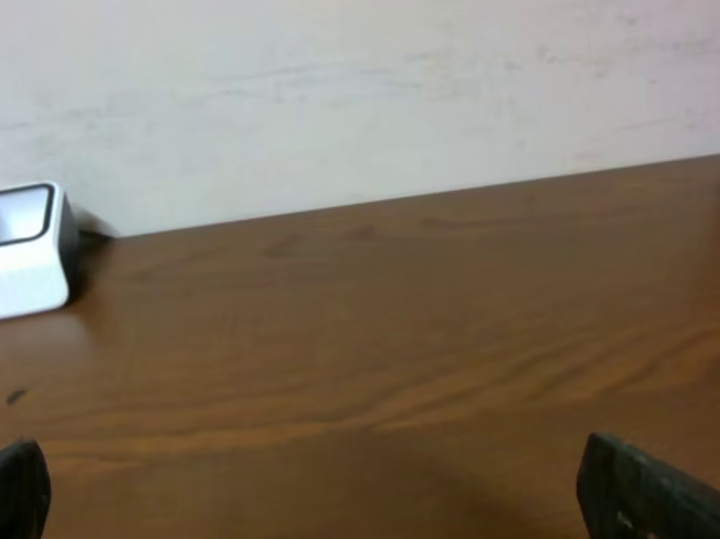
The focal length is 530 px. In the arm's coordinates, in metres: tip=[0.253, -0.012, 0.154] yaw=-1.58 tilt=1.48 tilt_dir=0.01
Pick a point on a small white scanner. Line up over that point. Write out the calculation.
Small white scanner: pixel (20, 251)
Where the gripper would land: below the picture
Gap right in the picture ≈ -0.266 m
Gap up in the picture ≈ 0.352 m
Picture right, in the arm's axes = (cos(yaw), sin(yaw)) = (cos(-1.58), sin(-1.58)) = (-0.009, -1.000)
Picture up, in the arm's axes = (-sin(yaw), cos(yaw)) = (1.000, -0.009)
Move = gap right × picture right + gap up × picture up = -0.266 × (-0.009, -1.000) + 0.352 × (1.000, -0.009) = (0.354, 0.263) m
Goal = tip + move = (0.253, -0.012) + (0.354, 0.263) = (0.607, 0.251) m
Distance to move = √(0.354² + 0.263²) = 0.441 m
Lined up already (within 0.02 m)? 0.441 ≥ 0.02, so no
